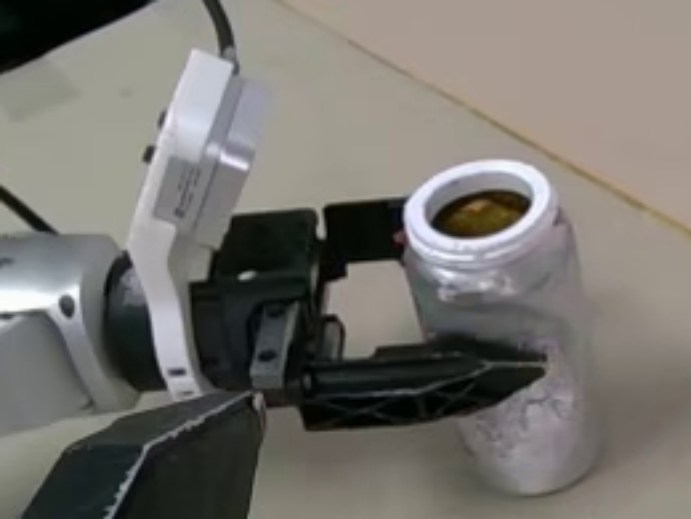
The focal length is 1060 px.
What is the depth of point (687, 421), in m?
0.38
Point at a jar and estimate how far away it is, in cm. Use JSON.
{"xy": [493, 243], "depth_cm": 30.6}
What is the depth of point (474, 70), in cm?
59.7
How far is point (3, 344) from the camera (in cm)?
32.1
